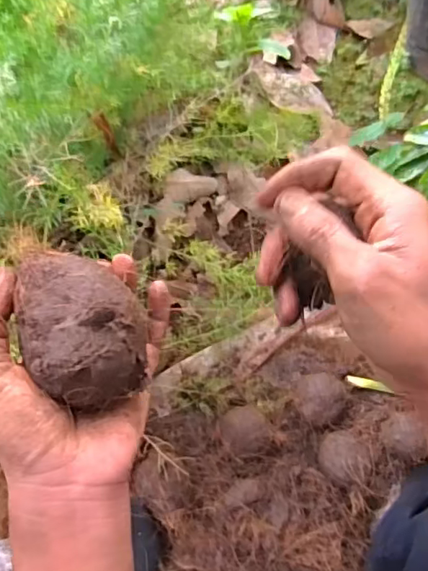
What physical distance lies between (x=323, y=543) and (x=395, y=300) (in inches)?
22.52

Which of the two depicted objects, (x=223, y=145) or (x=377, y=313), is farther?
(x=223, y=145)

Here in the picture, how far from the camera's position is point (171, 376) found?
799 millimetres

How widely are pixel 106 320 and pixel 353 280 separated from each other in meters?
0.115

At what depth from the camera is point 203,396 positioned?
0.764m

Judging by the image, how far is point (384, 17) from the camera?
1065 mm

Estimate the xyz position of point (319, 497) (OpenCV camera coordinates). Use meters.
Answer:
(0.148, 0.298, 0.709)

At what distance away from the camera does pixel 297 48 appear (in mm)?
1062

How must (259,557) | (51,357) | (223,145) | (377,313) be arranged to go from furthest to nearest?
1. (223,145)
2. (259,557)
3. (51,357)
4. (377,313)

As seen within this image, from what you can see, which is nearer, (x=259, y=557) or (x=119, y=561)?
(x=119, y=561)

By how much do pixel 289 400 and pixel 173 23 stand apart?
56.6 cm

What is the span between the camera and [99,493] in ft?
0.829

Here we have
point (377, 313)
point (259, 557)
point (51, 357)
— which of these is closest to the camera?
point (377, 313)

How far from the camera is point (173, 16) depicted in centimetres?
83.0

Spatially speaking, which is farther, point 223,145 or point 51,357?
point 223,145

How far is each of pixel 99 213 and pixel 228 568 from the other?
19.28 inches

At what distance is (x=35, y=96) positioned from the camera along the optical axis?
0.606 metres

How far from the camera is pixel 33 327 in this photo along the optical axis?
10.27 inches

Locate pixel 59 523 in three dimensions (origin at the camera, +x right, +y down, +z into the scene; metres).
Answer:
(-0.075, 0.115, 0.246)

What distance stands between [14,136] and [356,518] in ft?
2.045

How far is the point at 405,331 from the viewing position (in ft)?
0.738

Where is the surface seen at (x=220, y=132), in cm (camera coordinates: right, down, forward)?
(1.0, -20.7, 78.5)
